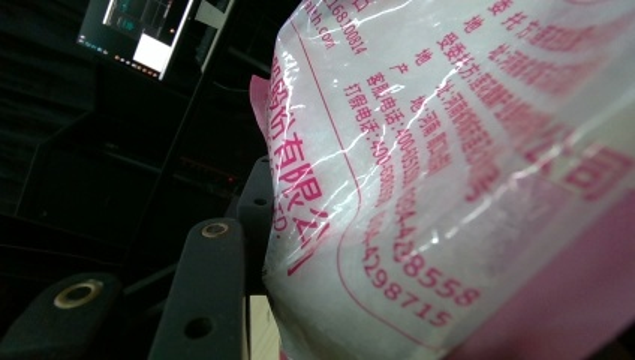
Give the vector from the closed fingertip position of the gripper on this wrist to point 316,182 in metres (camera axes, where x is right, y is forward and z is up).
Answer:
(-0.010, -0.028, 0.001)

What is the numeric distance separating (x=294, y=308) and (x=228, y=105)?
5.848ft

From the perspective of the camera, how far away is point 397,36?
0.09 m

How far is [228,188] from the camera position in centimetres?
198.3

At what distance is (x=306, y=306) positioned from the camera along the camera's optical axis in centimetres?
6.8

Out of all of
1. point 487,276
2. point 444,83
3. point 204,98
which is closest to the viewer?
point 487,276

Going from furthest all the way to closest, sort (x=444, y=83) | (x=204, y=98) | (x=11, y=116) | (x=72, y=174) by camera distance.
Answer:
1. (x=11, y=116)
2. (x=72, y=174)
3. (x=204, y=98)
4. (x=444, y=83)

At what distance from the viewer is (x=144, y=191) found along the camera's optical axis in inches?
60.72

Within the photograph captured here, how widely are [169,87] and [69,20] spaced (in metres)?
0.70

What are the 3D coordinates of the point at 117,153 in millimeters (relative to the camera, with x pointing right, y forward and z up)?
(-1091, 1764, 144)

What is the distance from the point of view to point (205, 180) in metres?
1.98

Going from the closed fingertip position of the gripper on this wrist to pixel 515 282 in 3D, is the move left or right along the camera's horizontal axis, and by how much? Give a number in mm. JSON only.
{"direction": "right", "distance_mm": 21}

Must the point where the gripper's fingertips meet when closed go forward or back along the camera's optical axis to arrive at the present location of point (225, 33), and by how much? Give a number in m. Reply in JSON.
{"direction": "forward", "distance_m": 0.994}

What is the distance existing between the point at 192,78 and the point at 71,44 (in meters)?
0.76

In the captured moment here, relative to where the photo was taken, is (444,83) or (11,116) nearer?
(444,83)

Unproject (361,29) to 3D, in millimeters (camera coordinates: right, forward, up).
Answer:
(13, 92, 43)

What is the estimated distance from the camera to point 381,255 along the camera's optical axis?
0.06 m

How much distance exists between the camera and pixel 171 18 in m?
1.54

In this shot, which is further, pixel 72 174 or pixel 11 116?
pixel 11 116

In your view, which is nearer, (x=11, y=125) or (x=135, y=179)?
(x=135, y=179)

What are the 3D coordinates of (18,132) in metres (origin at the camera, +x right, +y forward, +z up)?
(-1.706, 1.842, 0.271)

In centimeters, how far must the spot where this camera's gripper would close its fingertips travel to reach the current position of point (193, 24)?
175.5

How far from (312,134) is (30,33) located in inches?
93.28

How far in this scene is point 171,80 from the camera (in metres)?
1.66

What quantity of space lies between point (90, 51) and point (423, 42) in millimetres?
1916

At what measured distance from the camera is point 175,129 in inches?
72.30
